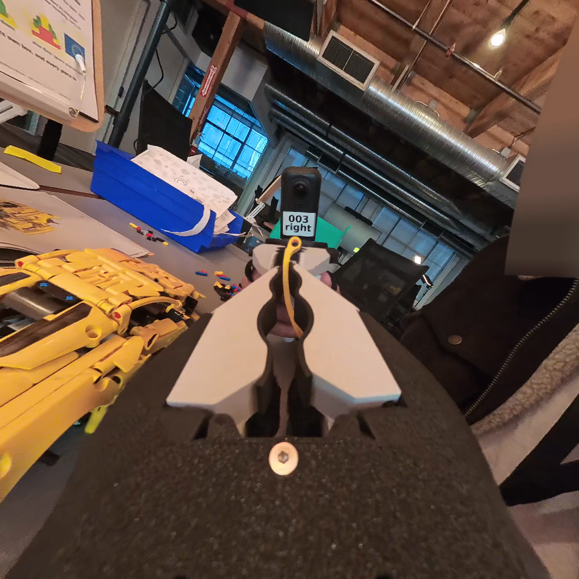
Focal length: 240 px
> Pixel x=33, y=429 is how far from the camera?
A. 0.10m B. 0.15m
A
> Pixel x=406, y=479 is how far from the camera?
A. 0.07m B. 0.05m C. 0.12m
B
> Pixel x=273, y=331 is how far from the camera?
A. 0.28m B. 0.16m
A
